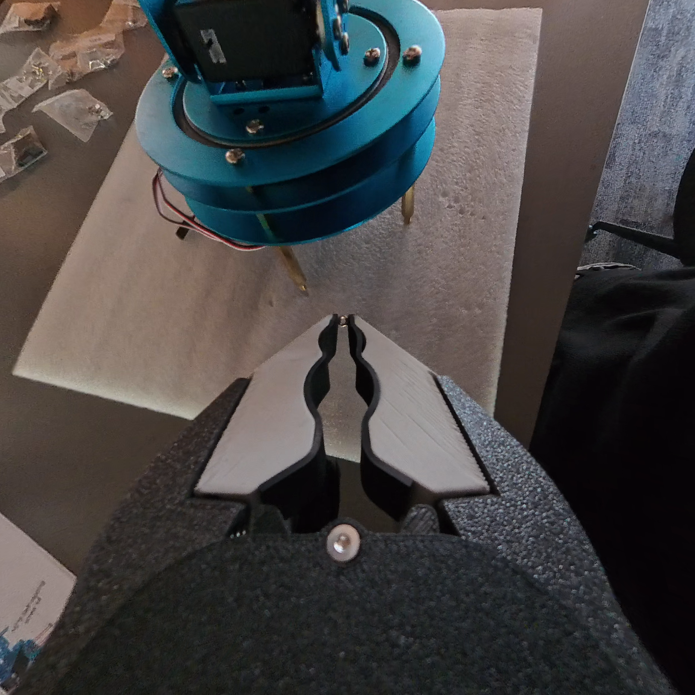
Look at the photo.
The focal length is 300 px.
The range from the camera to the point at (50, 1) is 299 millimetres.
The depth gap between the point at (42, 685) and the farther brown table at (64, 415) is 141 millimetres.
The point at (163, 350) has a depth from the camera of 181 millimetres.
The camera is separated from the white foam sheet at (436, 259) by 172 millimetres.
